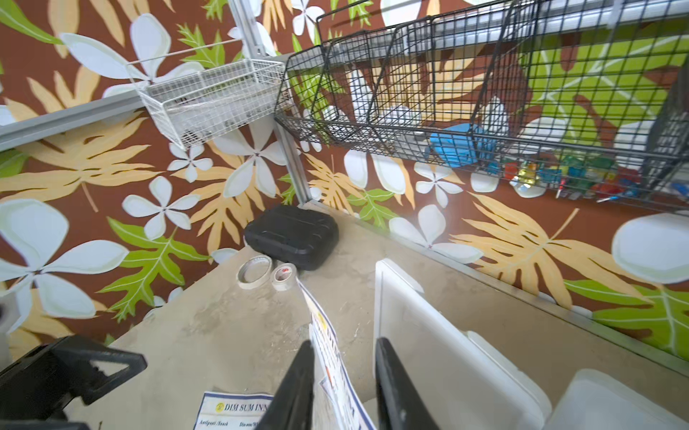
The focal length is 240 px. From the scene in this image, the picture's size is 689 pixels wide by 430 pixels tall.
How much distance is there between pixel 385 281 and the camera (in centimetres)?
26.7

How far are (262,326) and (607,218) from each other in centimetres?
57.3

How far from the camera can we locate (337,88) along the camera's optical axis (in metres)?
0.516

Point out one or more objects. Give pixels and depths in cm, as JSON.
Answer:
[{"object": "plain white panel", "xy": [429, 335], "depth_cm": 22.4}]

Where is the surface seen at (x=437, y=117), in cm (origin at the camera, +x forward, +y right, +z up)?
(39.8, 15.6, 14.9)

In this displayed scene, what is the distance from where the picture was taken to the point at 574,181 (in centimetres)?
19.7

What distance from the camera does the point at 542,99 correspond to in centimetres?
29.0

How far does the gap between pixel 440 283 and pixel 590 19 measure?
392mm

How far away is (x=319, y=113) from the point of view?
597 mm

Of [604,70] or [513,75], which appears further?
[513,75]

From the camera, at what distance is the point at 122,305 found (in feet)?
1.933

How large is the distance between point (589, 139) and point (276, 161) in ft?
2.333

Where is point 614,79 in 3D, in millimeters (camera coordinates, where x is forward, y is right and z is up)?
(243, 273, 127)

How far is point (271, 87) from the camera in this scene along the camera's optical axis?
1.750ft

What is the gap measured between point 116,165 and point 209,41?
1.092ft

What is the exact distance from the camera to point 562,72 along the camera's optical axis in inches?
10.49

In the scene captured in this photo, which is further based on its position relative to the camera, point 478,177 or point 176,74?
point 176,74

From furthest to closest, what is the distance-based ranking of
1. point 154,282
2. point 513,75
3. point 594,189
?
point 154,282 → point 513,75 → point 594,189
